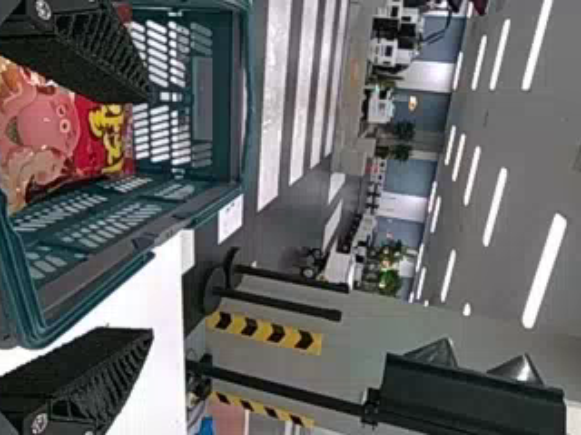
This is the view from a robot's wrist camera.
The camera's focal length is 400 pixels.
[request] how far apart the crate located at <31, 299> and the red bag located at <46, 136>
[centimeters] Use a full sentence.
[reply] A straight line from the crate located at <31, 299> to the red bag located at <46, 136> would be 15.3 centimeters long.
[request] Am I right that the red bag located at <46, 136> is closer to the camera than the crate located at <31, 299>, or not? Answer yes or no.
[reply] No.
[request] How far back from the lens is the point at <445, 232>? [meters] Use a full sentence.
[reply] The point at <445, 232> has a depth from the camera of 9.936 meters.
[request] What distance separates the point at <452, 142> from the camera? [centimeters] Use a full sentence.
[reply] In camera coordinates, the point at <452, 142> has a depth of 1125.4 centimeters.
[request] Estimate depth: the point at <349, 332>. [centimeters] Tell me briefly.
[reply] The point at <349, 332> sits 264.7 centimeters from the camera.
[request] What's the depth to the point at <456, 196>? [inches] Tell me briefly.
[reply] The point at <456, 196> is at a depth of 369.1 inches.
